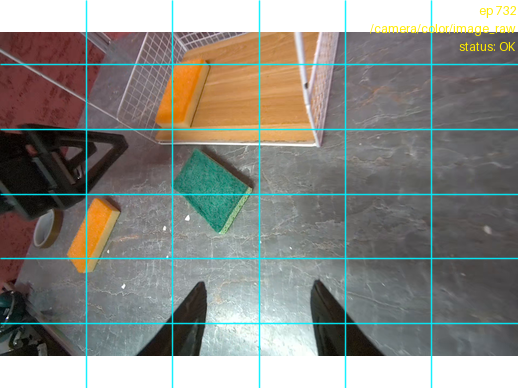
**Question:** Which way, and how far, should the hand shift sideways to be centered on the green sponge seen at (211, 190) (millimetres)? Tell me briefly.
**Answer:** 58 mm left, more or less.

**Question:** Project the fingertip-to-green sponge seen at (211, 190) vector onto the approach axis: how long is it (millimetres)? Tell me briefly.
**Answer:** Approximately 163 mm.

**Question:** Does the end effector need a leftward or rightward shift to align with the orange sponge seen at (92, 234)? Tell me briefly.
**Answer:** Hmm, left.

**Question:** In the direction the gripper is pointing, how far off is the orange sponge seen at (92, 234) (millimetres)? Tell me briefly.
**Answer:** Roughly 212 mm ahead of the tips.

